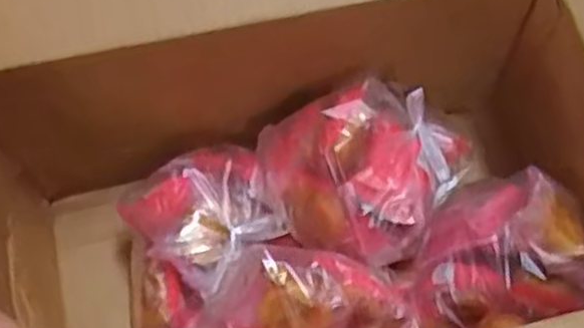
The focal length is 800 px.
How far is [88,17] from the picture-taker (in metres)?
0.604

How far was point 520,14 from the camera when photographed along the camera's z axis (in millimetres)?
634

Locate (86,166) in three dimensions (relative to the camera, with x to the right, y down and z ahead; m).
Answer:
(-0.179, 0.002, 0.721)

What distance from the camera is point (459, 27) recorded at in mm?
642

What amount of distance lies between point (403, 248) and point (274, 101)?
6.67 inches

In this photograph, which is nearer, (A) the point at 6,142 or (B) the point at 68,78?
(B) the point at 68,78

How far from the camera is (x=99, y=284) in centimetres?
73.3

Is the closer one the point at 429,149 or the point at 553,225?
the point at 553,225

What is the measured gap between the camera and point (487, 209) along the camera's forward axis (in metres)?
0.620

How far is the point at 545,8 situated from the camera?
2.030 ft

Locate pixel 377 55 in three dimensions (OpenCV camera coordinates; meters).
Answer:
(0.071, -0.090, 0.662)

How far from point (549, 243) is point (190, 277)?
283 millimetres

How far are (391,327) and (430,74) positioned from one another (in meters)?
0.242

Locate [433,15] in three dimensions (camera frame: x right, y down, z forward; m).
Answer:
(0.111, -0.116, 0.620)

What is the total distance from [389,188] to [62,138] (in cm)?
27.1

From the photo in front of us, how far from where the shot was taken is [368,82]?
0.638 metres

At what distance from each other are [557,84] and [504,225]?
0.432 ft

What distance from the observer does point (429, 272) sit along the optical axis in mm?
638

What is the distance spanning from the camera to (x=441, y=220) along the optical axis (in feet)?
2.158

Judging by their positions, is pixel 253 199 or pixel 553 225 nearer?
pixel 553 225

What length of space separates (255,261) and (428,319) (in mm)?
150
